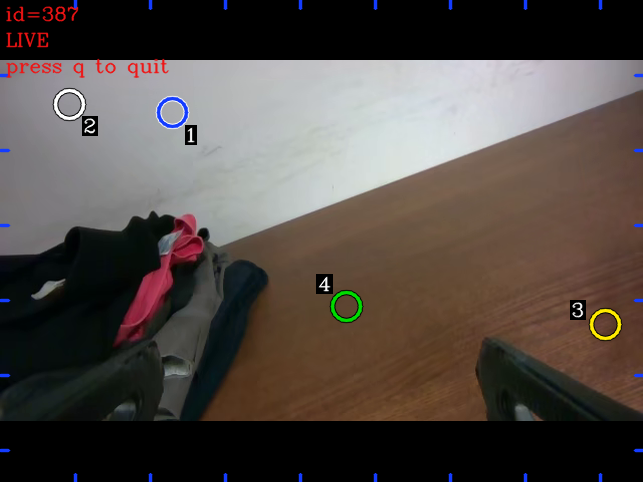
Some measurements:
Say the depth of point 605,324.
approximately 27 centimetres
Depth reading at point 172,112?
approximately 51 centimetres
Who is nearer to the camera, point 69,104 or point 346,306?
point 346,306
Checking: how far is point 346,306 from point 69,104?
approximately 50 centimetres
